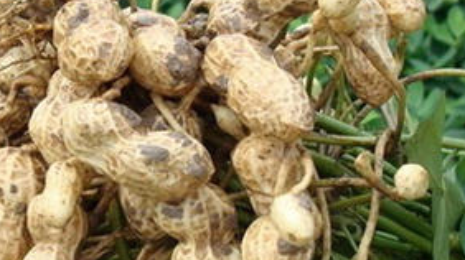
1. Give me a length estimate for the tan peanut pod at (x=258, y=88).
0.03 meters.
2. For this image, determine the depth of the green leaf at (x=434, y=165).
0.50 meters.
